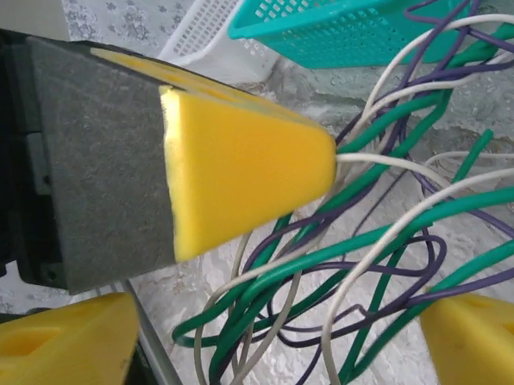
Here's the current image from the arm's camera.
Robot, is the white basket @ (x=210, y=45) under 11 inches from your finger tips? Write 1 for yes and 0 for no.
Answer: 0
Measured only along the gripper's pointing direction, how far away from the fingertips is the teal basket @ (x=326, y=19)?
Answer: 8.4 inches.
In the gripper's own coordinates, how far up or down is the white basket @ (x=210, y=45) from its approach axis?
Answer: 1.8 inches up.
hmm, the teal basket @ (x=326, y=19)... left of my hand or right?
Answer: Right.
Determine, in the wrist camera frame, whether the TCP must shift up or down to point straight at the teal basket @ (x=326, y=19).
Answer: Up.
